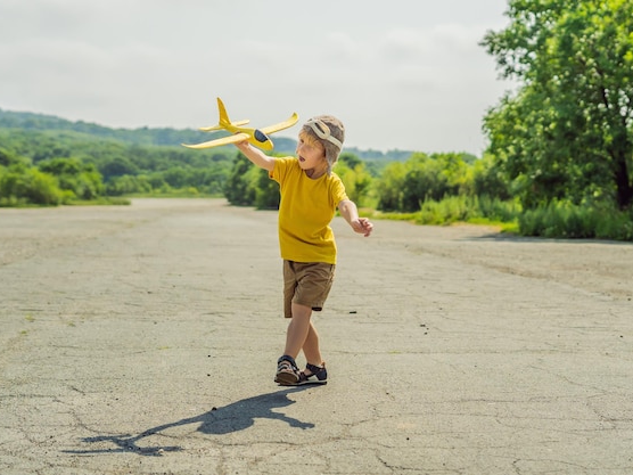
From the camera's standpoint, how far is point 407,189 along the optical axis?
162ft

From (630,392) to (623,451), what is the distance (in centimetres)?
136

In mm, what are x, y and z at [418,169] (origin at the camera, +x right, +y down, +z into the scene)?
(6035, -4047, 48932)

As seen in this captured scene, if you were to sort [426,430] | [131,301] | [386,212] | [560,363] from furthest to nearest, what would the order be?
[386,212] → [131,301] → [560,363] → [426,430]

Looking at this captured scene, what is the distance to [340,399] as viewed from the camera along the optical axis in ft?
16.4

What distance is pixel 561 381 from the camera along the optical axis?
18.2 ft

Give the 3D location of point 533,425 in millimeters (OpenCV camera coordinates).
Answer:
(1154, 999, 4403)

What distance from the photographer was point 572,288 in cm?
1118

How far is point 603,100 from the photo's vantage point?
89.1ft

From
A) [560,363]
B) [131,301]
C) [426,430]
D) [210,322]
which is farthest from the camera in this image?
[131,301]

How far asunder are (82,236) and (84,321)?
1683cm

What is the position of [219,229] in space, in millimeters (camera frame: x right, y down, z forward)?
(-3498, -286, 29579)

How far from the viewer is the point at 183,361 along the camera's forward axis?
240 inches

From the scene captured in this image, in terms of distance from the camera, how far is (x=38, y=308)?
890cm

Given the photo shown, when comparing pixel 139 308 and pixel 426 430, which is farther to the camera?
pixel 139 308

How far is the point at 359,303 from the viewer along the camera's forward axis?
31.5 ft

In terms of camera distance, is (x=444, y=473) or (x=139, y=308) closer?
(x=444, y=473)

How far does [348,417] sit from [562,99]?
24.9m

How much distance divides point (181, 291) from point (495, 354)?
5.19 metres

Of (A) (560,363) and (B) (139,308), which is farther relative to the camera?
(B) (139,308)

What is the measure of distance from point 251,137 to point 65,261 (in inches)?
415

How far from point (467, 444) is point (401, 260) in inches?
475

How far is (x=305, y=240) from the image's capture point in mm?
5293
